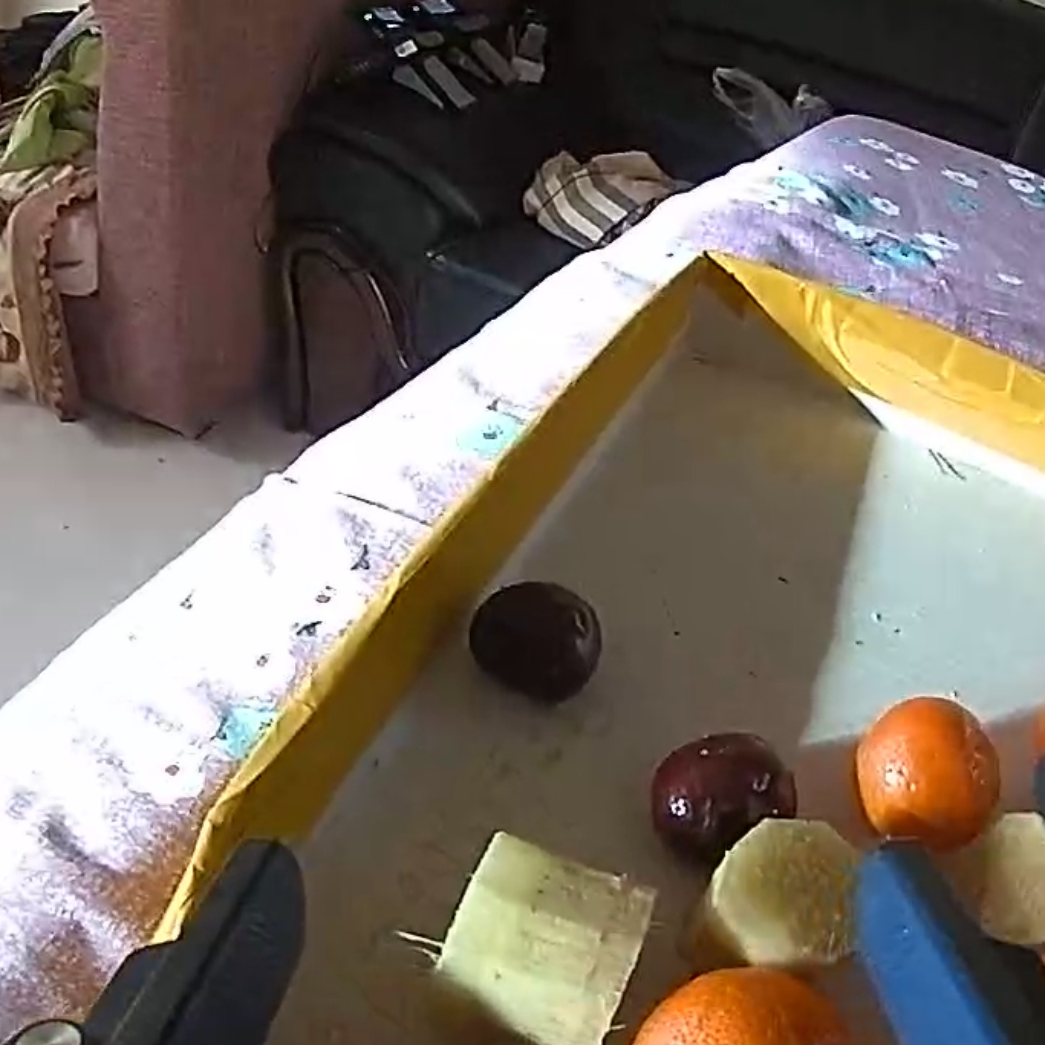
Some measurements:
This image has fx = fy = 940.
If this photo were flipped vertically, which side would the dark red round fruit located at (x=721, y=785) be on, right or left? right
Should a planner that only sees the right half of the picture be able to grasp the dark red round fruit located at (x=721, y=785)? yes
